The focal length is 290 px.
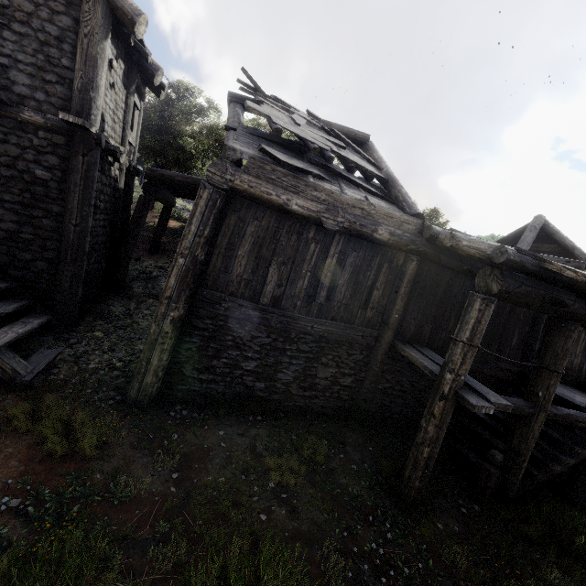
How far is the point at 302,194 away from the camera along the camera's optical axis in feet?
20.5

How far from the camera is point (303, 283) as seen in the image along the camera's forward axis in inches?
259

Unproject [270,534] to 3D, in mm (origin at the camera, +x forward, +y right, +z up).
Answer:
(3797, -291, -3126)

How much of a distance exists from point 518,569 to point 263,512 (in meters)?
4.25

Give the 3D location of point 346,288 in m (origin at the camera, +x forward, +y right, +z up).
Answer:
(6.92, 1.26, 0.10)

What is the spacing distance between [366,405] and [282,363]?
256 centimetres

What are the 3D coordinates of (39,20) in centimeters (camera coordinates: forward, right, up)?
(629, -543, 585)

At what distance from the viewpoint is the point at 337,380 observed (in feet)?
23.6

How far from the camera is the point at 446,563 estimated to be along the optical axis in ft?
14.8

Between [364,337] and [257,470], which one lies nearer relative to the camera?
[257,470]

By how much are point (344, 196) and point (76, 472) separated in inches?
270

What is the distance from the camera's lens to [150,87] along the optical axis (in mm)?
10922

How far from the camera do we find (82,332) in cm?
751

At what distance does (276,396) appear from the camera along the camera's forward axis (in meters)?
6.90

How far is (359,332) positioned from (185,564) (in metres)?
5.18

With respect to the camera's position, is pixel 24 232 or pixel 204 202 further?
pixel 24 232

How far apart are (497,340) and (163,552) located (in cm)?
899

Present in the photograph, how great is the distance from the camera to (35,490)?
3908 millimetres

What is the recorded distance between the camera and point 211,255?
19.8 ft

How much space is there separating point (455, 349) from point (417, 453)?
81.5 inches

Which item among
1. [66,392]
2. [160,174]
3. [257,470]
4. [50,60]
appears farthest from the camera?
[160,174]

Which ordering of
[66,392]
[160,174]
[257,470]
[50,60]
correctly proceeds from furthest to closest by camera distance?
[160,174], [50,60], [66,392], [257,470]

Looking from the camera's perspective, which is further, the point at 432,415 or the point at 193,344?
the point at 193,344
